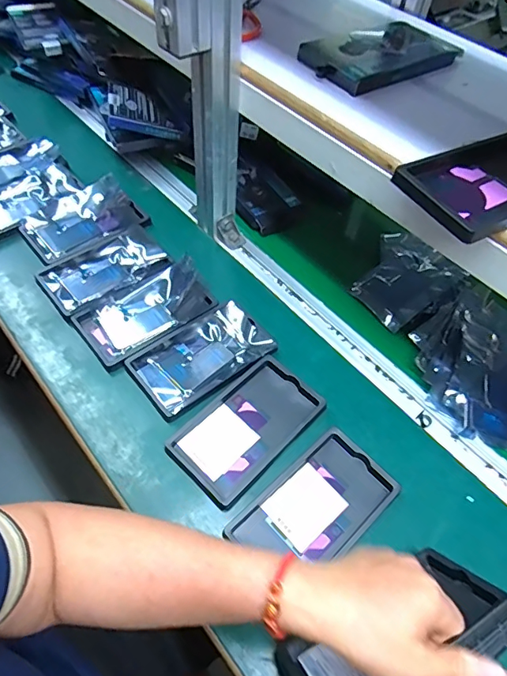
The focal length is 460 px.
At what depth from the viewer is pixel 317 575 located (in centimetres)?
31.2

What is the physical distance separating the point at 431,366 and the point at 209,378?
10.41 inches

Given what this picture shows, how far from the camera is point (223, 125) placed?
55.1 centimetres

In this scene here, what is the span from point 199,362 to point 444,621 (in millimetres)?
345

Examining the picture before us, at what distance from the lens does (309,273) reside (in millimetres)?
655

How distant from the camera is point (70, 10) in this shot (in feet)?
2.873

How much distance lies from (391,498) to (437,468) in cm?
7.4

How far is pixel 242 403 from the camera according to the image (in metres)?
0.515

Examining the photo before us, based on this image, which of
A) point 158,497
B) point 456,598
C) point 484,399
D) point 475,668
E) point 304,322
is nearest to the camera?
point 475,668

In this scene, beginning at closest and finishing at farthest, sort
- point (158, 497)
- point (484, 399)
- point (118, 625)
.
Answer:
point (118, 625) < point (158, 497) < point (484, 399)

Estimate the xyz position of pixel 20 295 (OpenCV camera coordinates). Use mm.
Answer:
(-296, -54, 585)

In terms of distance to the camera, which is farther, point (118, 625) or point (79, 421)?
point (79, 421)

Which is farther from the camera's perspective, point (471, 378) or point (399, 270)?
point (399, 270)

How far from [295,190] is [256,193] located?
7.1 centimetres

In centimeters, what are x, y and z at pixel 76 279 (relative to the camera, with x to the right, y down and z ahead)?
(-23.1, -7.6, 60.2)

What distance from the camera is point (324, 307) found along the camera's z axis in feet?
2.012

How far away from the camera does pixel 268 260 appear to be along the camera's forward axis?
65.5 cm

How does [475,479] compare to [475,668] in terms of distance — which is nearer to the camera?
[475,668]

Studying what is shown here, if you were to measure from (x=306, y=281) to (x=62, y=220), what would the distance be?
35.9 cm

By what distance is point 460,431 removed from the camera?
0.511 m

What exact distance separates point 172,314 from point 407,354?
29.8cm

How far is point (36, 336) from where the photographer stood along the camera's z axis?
1.810ft

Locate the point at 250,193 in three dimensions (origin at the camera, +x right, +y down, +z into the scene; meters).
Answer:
(-0.004, -0.220, 0.697)
